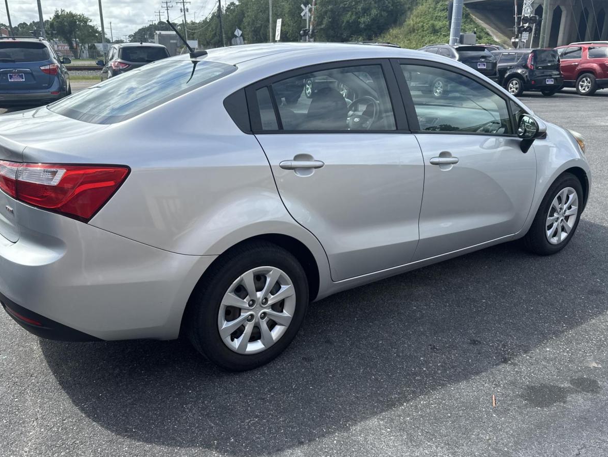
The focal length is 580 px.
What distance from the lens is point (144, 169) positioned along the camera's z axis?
8.25 ft

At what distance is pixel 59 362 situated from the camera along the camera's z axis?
3108 millimetres

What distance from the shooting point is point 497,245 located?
5.03m

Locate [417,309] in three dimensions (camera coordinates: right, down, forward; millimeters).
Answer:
(747, 534, 3849)

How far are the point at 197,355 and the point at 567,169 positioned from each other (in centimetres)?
323

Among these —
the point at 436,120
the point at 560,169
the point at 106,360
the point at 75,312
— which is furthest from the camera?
the point at 560,169

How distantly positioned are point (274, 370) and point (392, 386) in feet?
2.05

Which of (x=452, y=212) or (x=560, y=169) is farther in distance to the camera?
(x=560, y=169)

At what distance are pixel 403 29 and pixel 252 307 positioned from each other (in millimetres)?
65747

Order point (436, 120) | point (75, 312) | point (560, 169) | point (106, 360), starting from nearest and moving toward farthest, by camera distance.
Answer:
point (75, 312) < point (106, 360) < point (436, 120) < point (560, 169)

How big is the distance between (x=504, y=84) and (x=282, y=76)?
1953cm

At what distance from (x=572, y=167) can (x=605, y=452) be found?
105 inches

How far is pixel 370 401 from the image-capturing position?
2.84 m

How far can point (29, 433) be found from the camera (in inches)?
99.9

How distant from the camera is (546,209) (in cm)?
455

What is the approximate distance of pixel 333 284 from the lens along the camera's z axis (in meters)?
3.34

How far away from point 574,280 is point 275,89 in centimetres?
275

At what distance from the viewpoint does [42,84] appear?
39.2 ft

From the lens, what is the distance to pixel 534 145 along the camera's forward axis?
4.28 m

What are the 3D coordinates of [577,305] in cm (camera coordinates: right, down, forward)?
(183, 52, 395)

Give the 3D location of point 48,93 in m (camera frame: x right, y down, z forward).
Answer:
(-5.34, -2.80, 12.04)

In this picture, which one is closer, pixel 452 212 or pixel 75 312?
pixel 75 312

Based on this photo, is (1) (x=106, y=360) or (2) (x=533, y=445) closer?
(2) (x=533, y=445)
